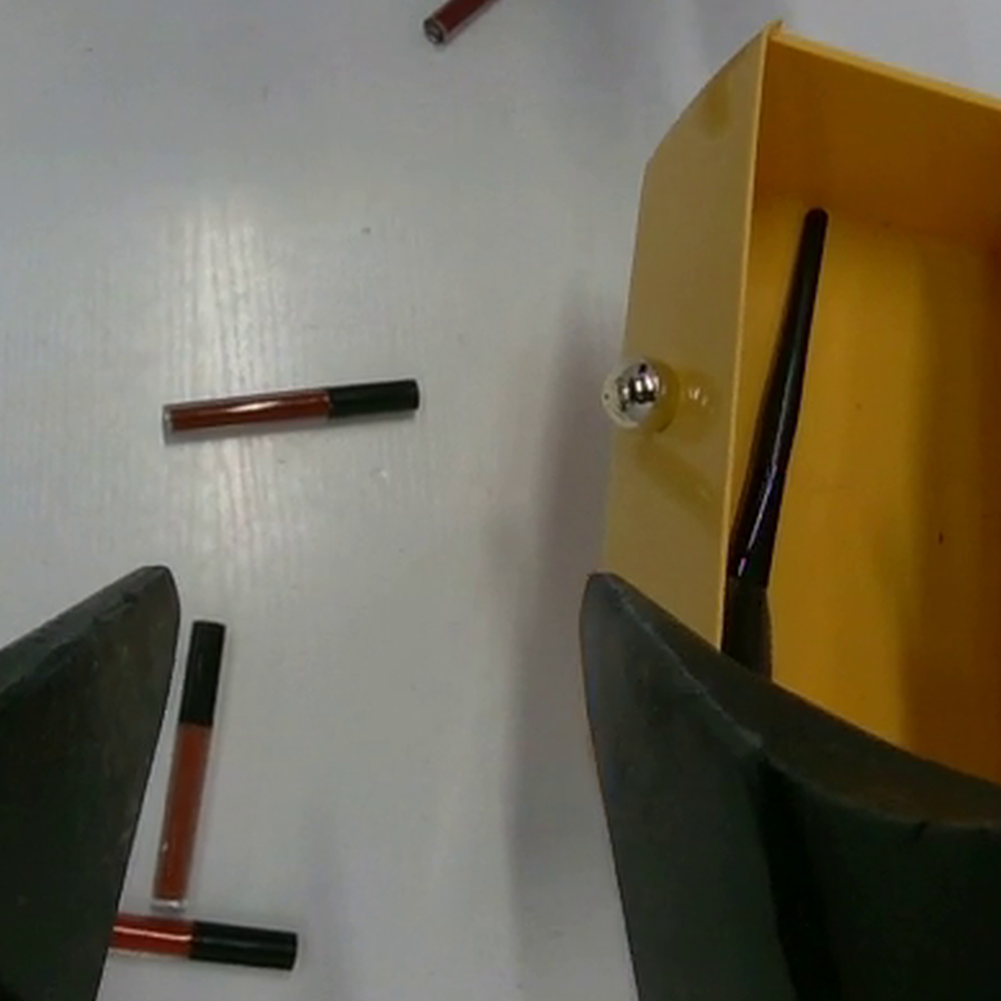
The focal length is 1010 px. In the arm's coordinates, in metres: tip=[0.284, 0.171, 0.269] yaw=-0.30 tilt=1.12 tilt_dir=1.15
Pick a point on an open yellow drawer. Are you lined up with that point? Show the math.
Open yellow drawer: pixel (907, 165)
Going straight down, the gripper lands at: (242, 661)
Offset right in the image ≈ 0.204 m
Offset up in the image ≈ 0.163 m
Image right, in the arm's axes = (cos(yaw), sin(yaw)) = (cos(-0.30), sin(-0.30)) = (0.955, -0.296)
Image up, in the arm's axes = (-sin(yaw), cos(yaw)) = (0.296, 0.955)
Move = offset right * image right + offset up * image up = 0.204 * (0.955, -0.296) + 0.163 * (0.296, 0.955) = (0.243, 0.095) m
Target = tip + move = (0.284, 0.171) + (0.243, 0.095) = (0.527, 0.266) m
Distance to move = sqrt(0.243^2 + 0.095^2) = 0.261 m
Lined up (within 0.02 m)? 0.261 >= 0.02, so no
